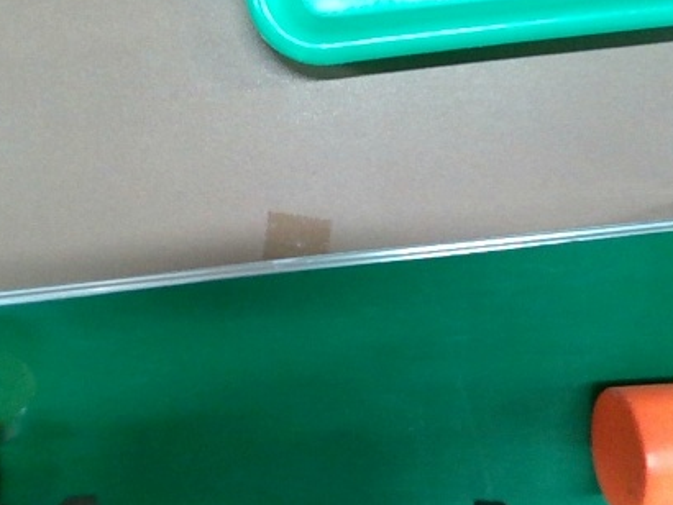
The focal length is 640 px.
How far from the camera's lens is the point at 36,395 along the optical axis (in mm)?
229

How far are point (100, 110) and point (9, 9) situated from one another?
0.056 metres

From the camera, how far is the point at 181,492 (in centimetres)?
23.5

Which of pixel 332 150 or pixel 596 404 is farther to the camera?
pixel 332 150

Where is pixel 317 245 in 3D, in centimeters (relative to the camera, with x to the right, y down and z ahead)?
(-0.9, -0.3, 29.4)

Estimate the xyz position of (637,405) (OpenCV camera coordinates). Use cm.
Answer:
(10.2, 5.2, 21.2)

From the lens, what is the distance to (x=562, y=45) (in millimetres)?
282

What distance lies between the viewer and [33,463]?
23.3cm

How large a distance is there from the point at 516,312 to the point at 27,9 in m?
0.239

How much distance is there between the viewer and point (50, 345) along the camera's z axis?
0.741 ft

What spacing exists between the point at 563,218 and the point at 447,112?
0.073 meters

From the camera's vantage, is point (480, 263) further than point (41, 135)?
No

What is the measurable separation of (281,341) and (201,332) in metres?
0.029

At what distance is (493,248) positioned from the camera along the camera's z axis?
226 millimetres

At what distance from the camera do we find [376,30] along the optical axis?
26.2cm

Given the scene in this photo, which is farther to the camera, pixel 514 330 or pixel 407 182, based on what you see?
pixel 407 182

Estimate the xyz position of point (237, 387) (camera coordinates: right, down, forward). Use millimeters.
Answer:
(-36, 50, 230)

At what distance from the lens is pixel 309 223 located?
11.51 inches

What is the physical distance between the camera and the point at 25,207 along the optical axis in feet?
0.948

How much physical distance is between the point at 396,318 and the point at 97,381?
0.111 m
